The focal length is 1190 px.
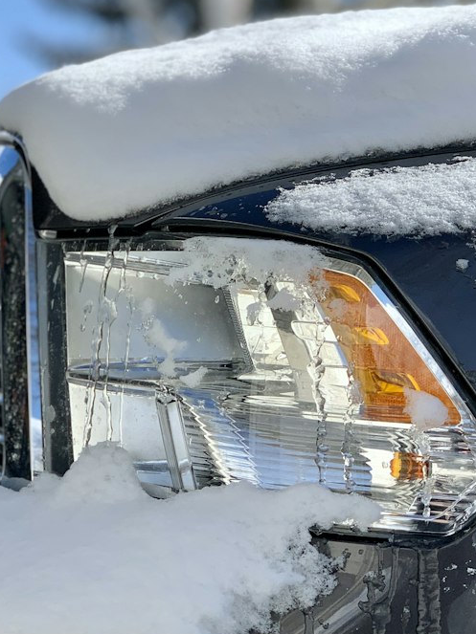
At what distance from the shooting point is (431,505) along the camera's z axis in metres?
1.29

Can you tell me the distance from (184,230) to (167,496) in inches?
12.0

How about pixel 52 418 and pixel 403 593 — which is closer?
pixel 403 593

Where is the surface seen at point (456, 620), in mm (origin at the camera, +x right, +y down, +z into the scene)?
(224, 310, 1264)

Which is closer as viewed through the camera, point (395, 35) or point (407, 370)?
point (407, 370)

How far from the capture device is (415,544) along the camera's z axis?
127cm

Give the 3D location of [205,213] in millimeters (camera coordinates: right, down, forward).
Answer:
(-38, -120, 1374)

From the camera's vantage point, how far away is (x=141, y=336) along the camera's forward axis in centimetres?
142

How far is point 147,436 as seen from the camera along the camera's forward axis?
55.5 inches

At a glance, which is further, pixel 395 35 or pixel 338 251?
pixel 395 35

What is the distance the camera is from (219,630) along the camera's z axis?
4.14 ft

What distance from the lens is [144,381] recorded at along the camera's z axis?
1.41 m

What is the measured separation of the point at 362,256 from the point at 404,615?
0.38 metres

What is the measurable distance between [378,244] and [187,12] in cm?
2192

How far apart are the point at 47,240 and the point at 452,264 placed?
0.53 meters

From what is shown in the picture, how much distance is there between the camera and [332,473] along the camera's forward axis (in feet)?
4.32

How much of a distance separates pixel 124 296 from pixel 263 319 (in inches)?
7.3

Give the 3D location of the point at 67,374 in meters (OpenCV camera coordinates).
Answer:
(-0.21, 0.07, 1.48)

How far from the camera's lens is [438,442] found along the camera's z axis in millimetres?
1292

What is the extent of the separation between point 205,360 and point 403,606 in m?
0.35

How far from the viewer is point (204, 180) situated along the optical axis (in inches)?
54.9
